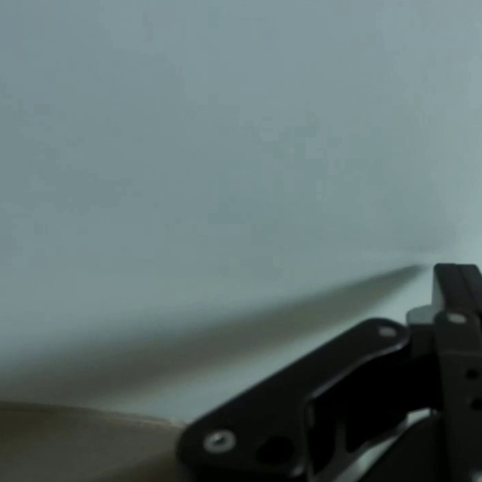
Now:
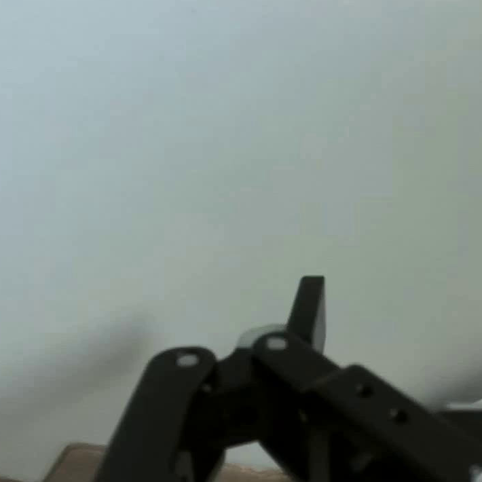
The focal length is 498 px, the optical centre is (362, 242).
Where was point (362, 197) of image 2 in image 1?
[429, 107]
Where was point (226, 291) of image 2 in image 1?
[191, 217]
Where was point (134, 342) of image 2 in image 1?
[27, 276]
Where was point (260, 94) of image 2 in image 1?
out of view
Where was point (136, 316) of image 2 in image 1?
[34, 238]
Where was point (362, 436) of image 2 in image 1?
on the gripper
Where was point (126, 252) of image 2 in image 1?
[22, 134]
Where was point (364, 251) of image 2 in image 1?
[402, 185]
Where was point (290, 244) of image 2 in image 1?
[305, 160]
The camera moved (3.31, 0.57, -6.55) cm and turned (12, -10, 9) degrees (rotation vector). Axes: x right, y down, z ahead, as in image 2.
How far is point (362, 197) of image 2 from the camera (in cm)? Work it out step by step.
In image 1: (429, 107)
Lens distortion: small
Corrected for the turn = (429, 107) rotated by (-12, 10, -9) degrees = (502, 196)
Shift in x = 502 - 362 = 140 px
Pixels from centre = 502 - 362 = 140 px
Depth = (focal length * move right - pixels from centre * move ahead) / shift = (498 * 3.31 - 140 * (-6.55)) / 140 = (1648.38 - (-917)) / 140 = 2565.38 / 140 = 18.3 cm
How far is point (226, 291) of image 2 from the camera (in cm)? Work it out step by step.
In image 1: (191, 217)
Lens distortion: small
Corrected for the turn = (191, 217) rotated by (-12, 10, -9) degrees = (288, 340)
Shift in x = 288 - 226 = 62 px
Pixels from centre = 288 - 362 = -74 px
Depth = (focal length * move right - pixels from centre * move ahead) / shift = (498 * 3.31 - (-74) * (-6.55)) / 62 = (1648.38 - 484.7) / 62 = 1163.68 / 62 = 18.8 cm
